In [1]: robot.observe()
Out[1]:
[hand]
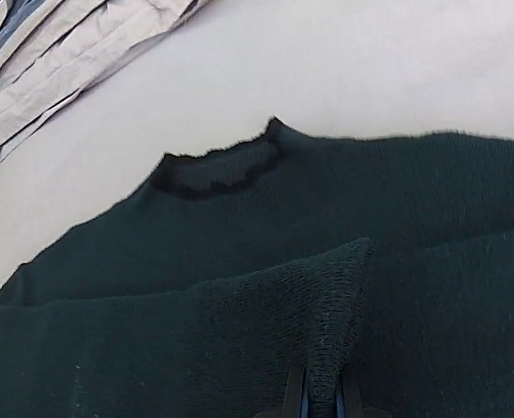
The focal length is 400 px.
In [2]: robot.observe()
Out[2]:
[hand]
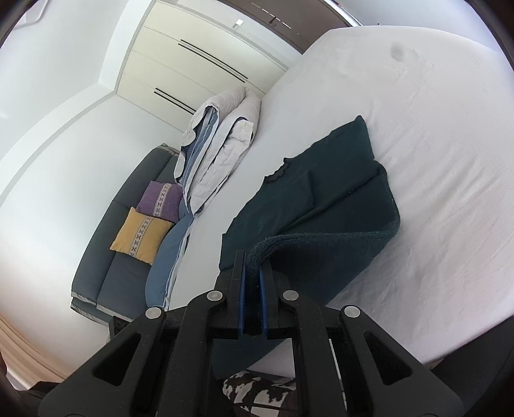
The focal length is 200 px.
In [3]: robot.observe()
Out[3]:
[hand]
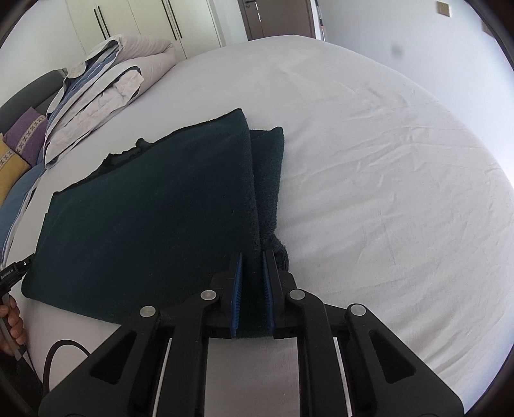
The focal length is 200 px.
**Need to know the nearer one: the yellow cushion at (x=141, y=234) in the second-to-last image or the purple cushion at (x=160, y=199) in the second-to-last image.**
the yellow cushion

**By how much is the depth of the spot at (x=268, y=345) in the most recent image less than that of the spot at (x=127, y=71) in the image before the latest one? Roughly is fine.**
1881 mm

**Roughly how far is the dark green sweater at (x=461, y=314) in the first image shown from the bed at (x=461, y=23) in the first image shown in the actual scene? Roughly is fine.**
275 mm

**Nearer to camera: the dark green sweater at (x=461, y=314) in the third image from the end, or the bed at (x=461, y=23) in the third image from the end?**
the dark green sweater

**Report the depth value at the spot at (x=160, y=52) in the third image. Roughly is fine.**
821 mm

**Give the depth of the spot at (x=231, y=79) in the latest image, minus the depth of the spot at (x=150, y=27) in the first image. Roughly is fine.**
-212 mm

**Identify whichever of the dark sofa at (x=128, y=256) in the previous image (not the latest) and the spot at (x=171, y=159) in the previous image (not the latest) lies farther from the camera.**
the spot at (x=171, y=159) in the previous image (not the latest)

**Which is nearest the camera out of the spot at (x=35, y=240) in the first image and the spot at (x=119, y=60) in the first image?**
the spot at (x=35, y=240) in the first image

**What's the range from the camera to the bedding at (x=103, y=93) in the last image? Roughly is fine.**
510 mm

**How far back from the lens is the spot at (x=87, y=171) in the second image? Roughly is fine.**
1661 mm

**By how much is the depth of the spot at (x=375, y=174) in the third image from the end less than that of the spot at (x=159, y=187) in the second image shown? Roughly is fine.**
1537 mm

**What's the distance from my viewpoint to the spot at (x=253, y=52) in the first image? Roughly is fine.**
394 mm

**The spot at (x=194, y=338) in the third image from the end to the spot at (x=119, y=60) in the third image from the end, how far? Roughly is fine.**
603 mm

